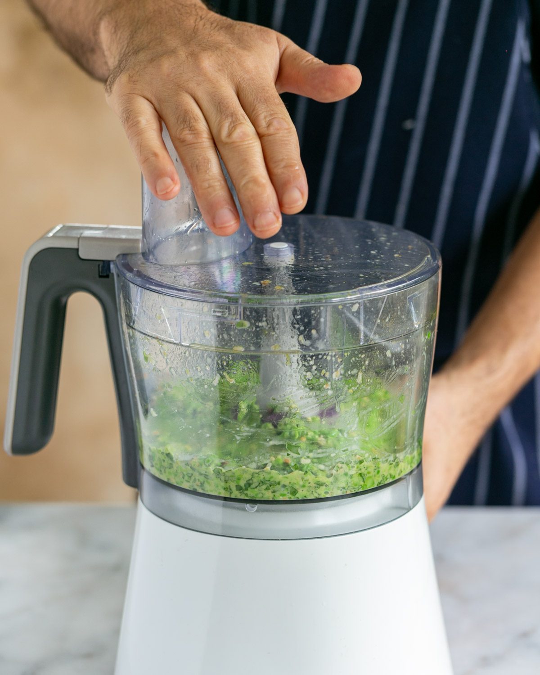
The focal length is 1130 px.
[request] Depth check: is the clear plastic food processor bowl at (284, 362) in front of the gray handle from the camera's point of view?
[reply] Yes.
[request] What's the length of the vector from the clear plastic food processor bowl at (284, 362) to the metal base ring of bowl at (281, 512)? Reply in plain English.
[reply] 3.2 inches or so.
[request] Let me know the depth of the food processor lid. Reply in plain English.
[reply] Close to 24.9 inches.
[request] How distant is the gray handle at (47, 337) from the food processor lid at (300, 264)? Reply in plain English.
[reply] Around 6.8 inches.
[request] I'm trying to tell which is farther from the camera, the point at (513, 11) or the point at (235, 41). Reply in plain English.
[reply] That's the point at (513, 11).
